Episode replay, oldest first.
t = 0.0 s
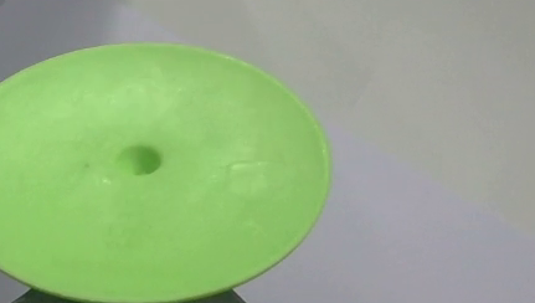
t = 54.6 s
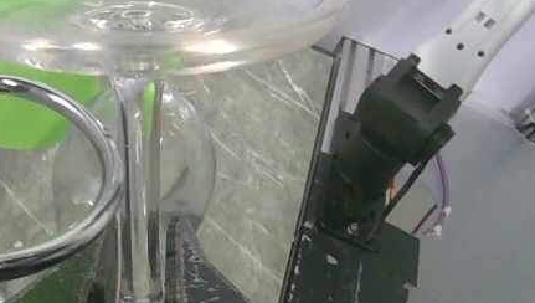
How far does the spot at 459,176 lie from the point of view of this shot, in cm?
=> 71.1 centimeters.
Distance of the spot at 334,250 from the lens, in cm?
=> 54.6 centimeters.
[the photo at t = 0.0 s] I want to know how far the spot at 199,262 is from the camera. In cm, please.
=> 9.0 centimeters.
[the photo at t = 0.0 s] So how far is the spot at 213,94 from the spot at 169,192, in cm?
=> 2.7 centimeters.
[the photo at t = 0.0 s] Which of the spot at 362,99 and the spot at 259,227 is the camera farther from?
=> The spot at 362,99.
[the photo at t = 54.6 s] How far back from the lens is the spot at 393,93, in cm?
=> 52.3 centimeters.
